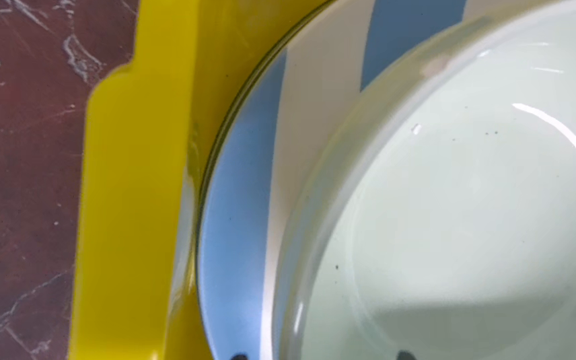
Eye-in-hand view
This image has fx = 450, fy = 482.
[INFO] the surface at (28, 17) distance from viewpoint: 6.9 inches.
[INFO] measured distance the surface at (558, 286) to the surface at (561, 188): 1.4 inches.
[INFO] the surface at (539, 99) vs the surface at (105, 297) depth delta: 1.5 inches.
